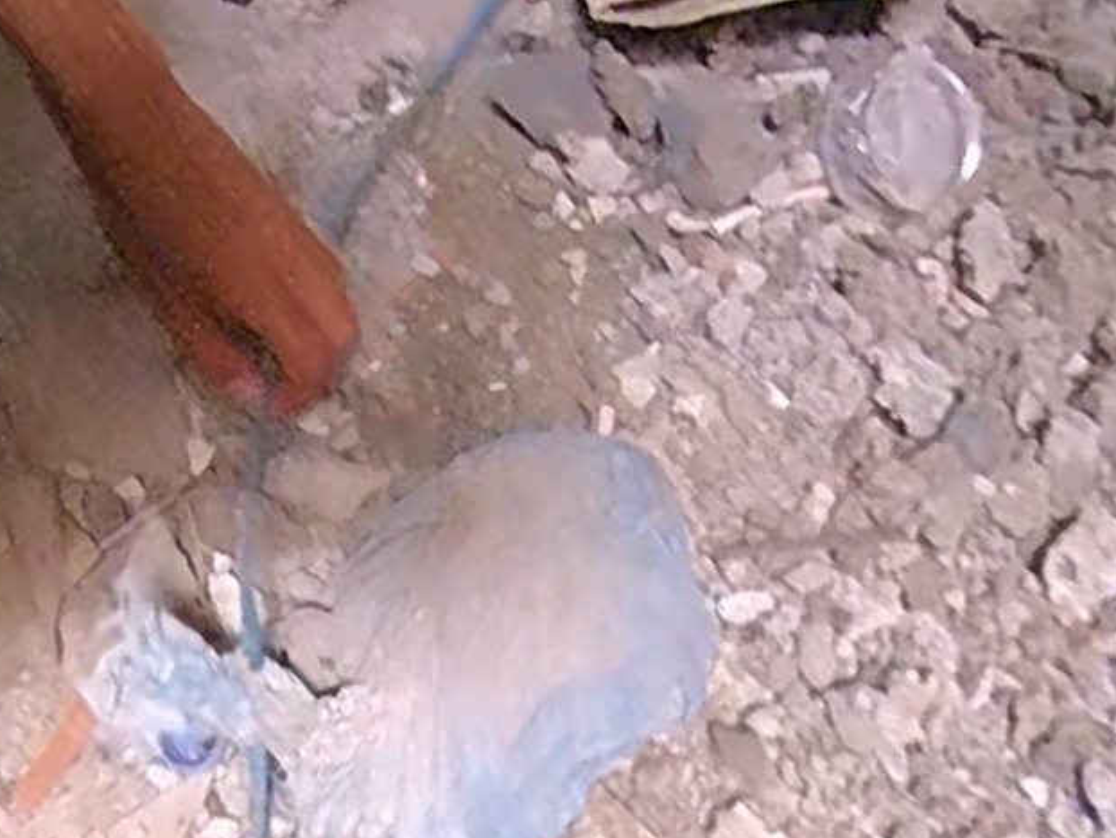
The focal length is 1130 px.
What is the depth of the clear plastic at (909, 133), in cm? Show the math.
Edge pixels: (899, 47), (899, 219)
Physical size ~ 9.4 cm
Size in pixels = 219 - 47 = 172 px
Distance from the camera = focal length * physical size / size in pixels = 1130 * 9.4 / 172 = 61.8 cm
